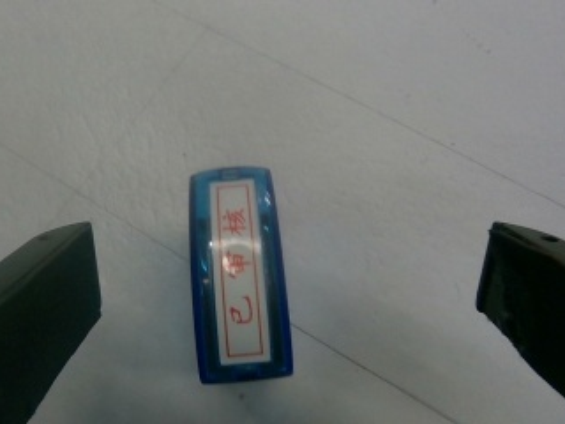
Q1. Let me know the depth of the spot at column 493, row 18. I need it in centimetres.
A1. 18.5

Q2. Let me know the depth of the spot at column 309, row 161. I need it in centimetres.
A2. 15.3

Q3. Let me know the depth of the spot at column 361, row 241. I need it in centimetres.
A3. 14.5

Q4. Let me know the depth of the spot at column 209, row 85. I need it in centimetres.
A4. 15.9

